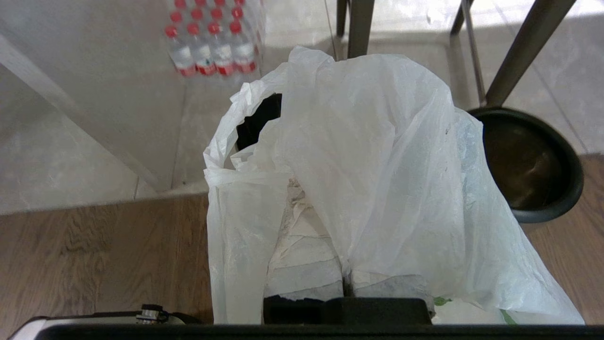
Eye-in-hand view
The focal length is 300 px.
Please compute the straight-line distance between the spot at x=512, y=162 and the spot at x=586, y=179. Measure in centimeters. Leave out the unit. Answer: 45.9
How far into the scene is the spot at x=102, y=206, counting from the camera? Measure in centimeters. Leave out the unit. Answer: 82.4
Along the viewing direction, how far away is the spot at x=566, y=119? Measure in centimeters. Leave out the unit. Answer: 87.4
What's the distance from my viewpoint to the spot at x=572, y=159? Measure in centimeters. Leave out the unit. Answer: 47.1
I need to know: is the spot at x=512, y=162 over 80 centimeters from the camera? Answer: No.
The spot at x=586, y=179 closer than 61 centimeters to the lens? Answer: No.
